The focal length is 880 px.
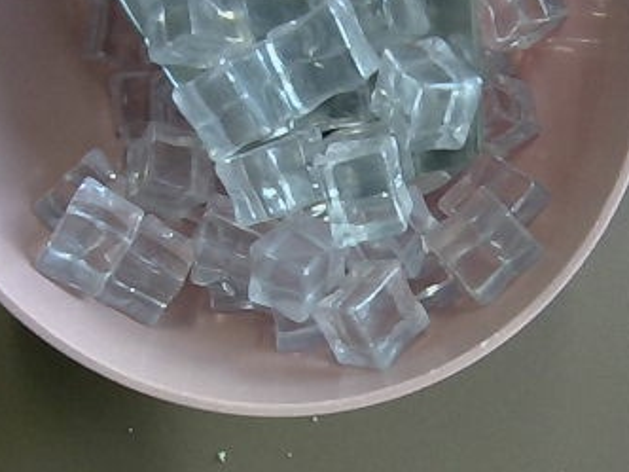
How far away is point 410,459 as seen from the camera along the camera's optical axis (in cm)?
32.7

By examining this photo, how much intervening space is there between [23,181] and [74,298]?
44mm

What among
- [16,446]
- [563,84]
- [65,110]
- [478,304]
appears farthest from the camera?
[16,446]

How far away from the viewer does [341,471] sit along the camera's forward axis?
0.327 meters

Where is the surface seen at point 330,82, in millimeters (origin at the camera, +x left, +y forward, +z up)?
(-4, 237, 40)

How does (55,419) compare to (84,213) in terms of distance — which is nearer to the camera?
(84,213)

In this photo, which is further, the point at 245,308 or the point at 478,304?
the point at 245,308

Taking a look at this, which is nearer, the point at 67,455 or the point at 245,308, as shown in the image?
the point at 245,308

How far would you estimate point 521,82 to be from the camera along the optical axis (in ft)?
0.954

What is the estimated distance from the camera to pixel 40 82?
0.291 m

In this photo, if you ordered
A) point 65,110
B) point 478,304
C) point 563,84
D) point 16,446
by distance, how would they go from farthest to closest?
point 16,446, point 65,110, point 563,84, point 478,304

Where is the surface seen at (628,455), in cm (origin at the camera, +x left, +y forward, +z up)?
(-12.1, 32.9, -8.5)

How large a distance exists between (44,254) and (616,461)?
0.223m

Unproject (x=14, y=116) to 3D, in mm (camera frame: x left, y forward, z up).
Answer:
(92, 276, 36)

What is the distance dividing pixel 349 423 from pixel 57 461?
110 millimetres

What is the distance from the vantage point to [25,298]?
0.764ft

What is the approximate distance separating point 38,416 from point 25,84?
0.399 ft

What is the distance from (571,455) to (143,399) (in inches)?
6.49

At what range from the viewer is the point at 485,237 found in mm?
254

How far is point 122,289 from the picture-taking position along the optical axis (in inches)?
10.37

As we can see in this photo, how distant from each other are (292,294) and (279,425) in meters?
0.093

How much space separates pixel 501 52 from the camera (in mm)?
287

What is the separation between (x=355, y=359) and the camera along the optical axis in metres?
0.252
